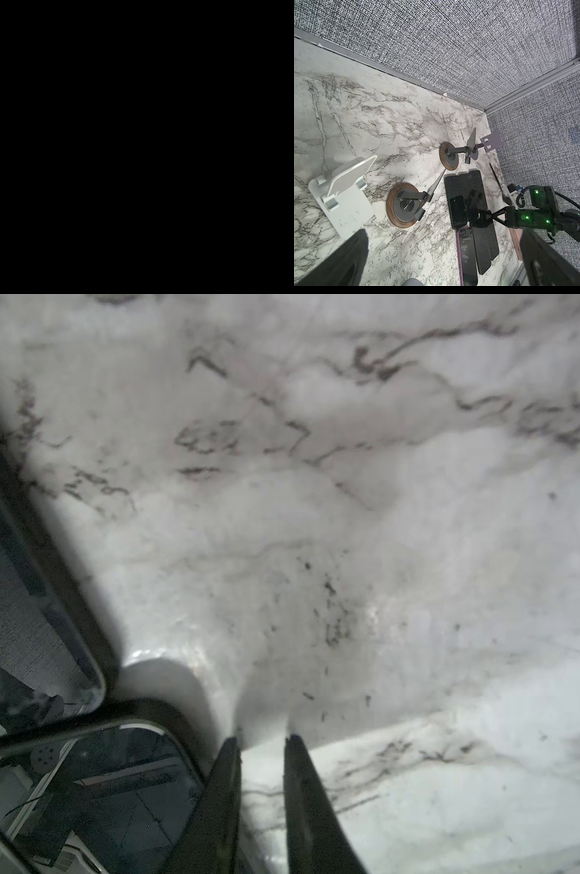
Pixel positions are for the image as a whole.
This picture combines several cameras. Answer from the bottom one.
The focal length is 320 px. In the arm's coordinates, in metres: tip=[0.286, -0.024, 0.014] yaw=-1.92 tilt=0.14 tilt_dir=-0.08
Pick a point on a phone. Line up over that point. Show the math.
Phone: pixel (90, 796)
Where the gripper would land: (256, 745)
Gap right in the picture: about -0.052 m
Gap up in the picture: about -0.016 m
Picture right, in the arm's axes = (cos(yaw), sin(yaw)) = (cos(-1.92), sin(-1.92)) = (-0.342, -0.940)
Picture up, in the arm's axes = (-sin(yaw), cos(yaw)) = (0.940, -0.342)
Move = gap right * picture right + gap up * picture up = -0.052 * (-0.342, -0.940) + (-0.016) * (0.940, -0.342) = (0.003, 0.054) m
New position = tip + move = (0.286, -0.024) + (0.003, 0.054) = (0.289, 0.030) m
Distance to move = sqrt(0.003^2 + 0.054^2) = 0.054 m
Lined up to begin with (within 0.02 m)? 0.054 >= 0.02, so no
